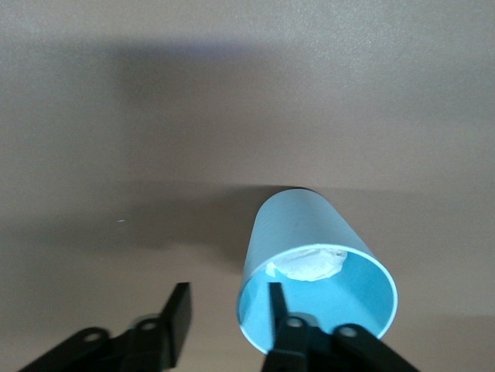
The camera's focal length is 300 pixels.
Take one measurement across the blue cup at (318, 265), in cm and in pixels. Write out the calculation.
Physical size ≈ 5.9 cm
Endpoints: (242, 276), (375, 257)
Size in pixels = √((375 − 242)² + (276 − 257)²) = 134 px
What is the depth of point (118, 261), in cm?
23.1
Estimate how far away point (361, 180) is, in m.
0.199
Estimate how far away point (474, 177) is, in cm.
19.7
